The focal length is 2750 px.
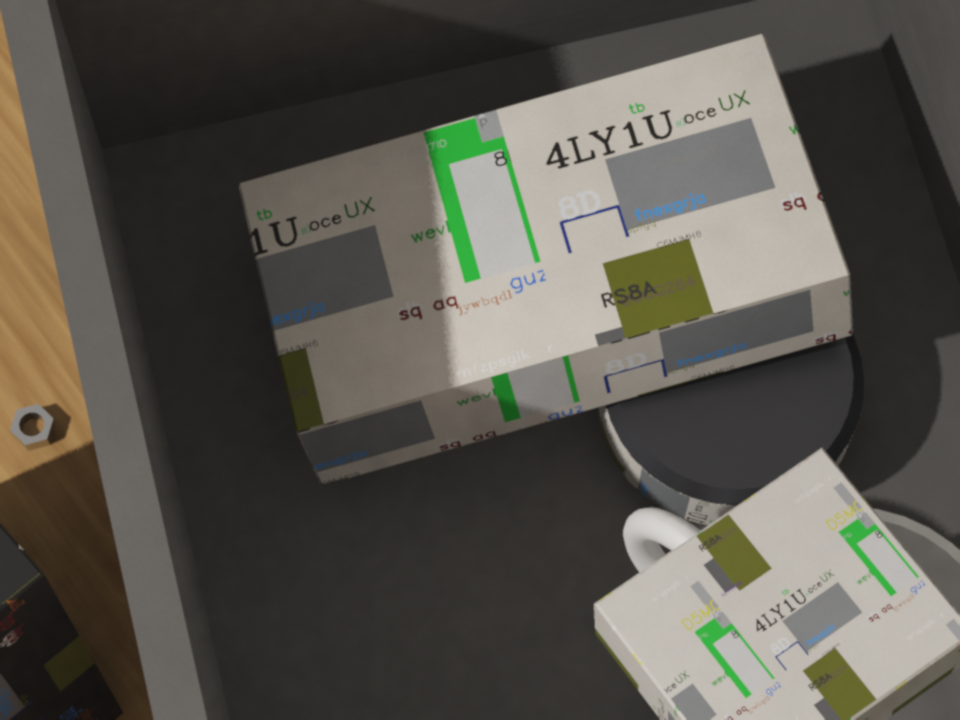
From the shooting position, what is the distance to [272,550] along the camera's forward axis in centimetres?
90.3

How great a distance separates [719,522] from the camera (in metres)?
0.777

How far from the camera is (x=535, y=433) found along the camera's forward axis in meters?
0.917

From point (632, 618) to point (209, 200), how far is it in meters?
0.257

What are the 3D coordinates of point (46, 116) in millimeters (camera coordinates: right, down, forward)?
(-122, -68, 772)

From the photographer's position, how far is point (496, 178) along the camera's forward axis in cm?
87.9

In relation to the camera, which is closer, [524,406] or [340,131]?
[524,406]

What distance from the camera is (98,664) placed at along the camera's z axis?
894 millimetres

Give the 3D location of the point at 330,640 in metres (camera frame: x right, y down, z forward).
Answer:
(-0.049, 0.091, 0.894)

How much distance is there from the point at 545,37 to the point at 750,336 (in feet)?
0.501

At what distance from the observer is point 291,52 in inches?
36.09

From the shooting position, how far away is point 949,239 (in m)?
0.934

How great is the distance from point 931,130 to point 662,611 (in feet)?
0.780

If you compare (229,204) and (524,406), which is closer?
(524,406)

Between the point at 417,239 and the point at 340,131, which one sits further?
the point at 340,131

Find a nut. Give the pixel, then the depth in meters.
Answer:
(27, 416), 0.917 meters

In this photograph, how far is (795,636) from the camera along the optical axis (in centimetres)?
76.2

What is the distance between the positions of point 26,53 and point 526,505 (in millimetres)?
237
